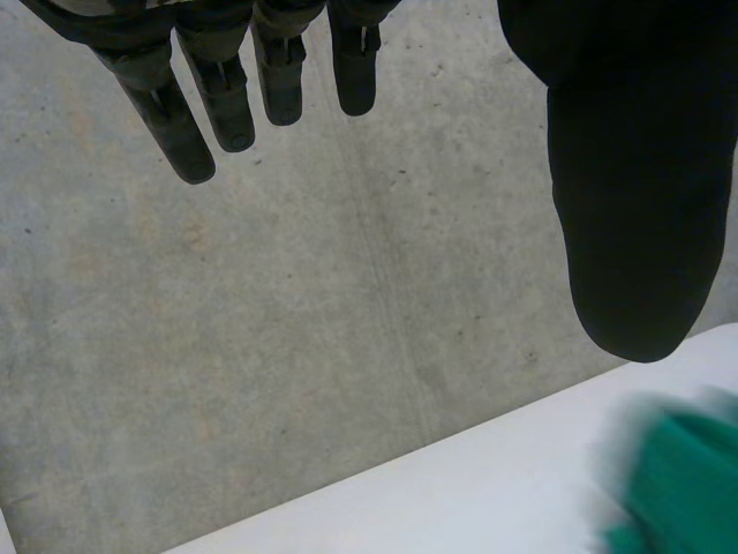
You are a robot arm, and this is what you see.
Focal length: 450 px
Find the depth of the spot at pixel (111, 246). -> I'd estimate 23.9 inches.
What's the camera depth reading for the spot at pixel (526, 132)? -> About 29.9 inches.
Find the distance between the spot at pixel (247, 159) and the spot at pixel (89, 387). -> Best guess: 14.9 inches.
Find out if the spot at pixel (247, 159) is farther than 39 inches from the camera -> No
Quick sanity check: the spot at pixel (53, 115) more than 30 inches out from the camera? -> No
how far away is the spot at pixel (329, 113) from the spot at pixel (526, 132) -> It comes to 13.1 inches.
Of the spot at pixel (89, 387) and the spot at pixel (664, 377), which lies nearer to the camera? -> Looks like the spot at pixel (89, 387).
Find the distance between the spot at pixel (329, 113) and the camera. -> Its depth is about 26.8 inches.
